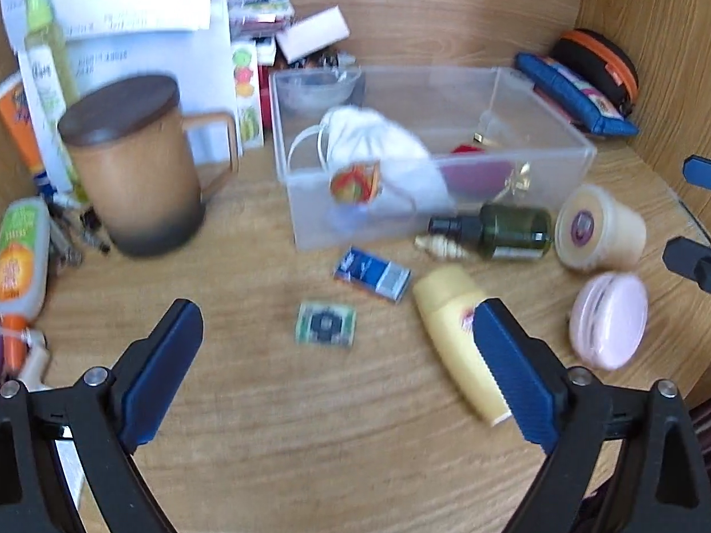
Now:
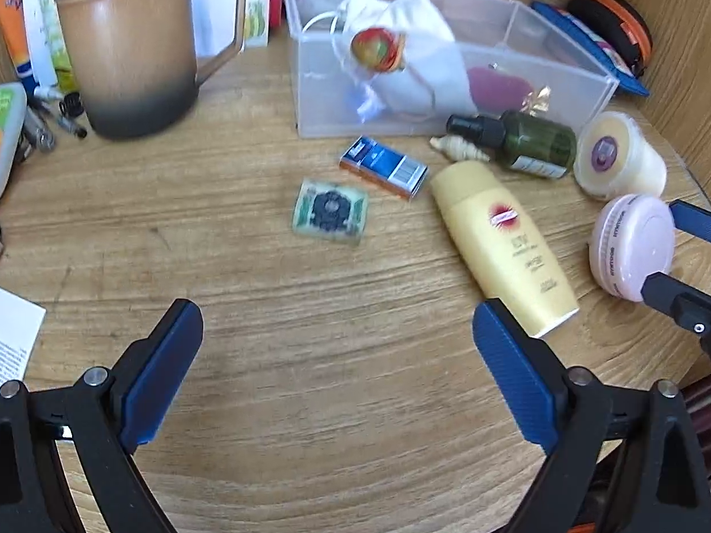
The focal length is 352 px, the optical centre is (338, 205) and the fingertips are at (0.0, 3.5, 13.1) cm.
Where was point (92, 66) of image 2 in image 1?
[109, 204]
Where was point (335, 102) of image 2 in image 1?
[326, 214]
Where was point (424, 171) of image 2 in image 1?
[408, 275]
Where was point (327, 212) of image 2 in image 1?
[322, 329]
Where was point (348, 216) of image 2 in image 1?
[340, 331]
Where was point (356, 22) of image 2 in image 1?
[337, 146]
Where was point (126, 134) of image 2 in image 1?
[146, 253]
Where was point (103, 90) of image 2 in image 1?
[121, 223]
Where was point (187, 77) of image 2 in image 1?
[193, 203]
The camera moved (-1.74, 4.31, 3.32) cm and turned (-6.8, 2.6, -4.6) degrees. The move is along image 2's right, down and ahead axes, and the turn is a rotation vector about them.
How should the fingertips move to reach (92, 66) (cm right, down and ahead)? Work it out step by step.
Same point in image 1: (109, 204)
Lens distortion: too large to triangulate
Estimated depth ~ 15.2 cm
Right of the camera ~ -14.0 cm
Down from the camera ~ -7.9 cm
Offset = (right, down, depth) - fingertips = (-14.0, -7.9, 15.2) - (0.0, 3.5, 13.1) = (-14.0, -11.4, 2.1) cm
Would closing now pinch that exact spot? no
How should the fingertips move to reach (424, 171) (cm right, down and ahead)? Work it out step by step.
Same point in image 1: (408, 275)
Lens distortion: small
With the camera's turn undone = (408, 275) rotated by (6.8, -2.6, 4.6) degrees = (386, 237)
Shift in y = 237 - 171 = 66 px
Pixels from centre = 237 - 205 = 32 px
Depth = (focal length * move down - pixels from centre * move ahead) / shift = (352 * 4.31 - 32 * 3.32) / 66 = (1517.12 - 106.24) / 66 = 1410.88 / 66 = 21.4 cm
Right of the camera ~ 5.4 cm
Down from the camera ~ -2.1 cm
Offset = (right, down, depth) - fingertips = (5.4, -2.1, 21.4) - (0.0, 3.5, 13.1) = (5.4, -5.6, 8.3) cm
Would closing now pinch that exact spot? no
